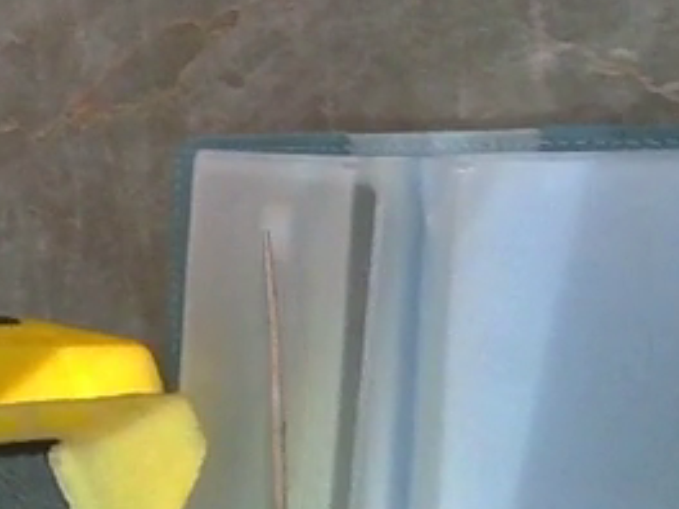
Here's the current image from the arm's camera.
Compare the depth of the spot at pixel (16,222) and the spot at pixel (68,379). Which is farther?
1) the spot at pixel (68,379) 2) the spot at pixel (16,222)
2
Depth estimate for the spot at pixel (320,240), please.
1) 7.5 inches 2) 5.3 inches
1
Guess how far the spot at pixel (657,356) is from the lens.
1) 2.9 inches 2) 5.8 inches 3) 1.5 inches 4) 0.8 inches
2
